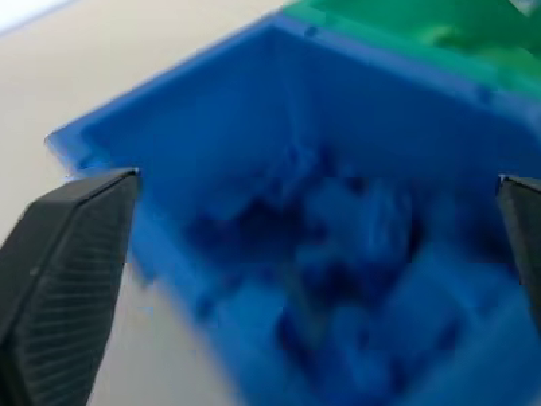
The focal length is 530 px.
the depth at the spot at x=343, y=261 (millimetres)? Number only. 213
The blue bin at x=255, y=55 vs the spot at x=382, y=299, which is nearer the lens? spot at x=382, y=299
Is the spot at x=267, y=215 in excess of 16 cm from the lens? yes
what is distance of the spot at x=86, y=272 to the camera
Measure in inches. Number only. 3
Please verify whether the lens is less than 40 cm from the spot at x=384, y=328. yes
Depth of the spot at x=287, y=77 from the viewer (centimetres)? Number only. 24
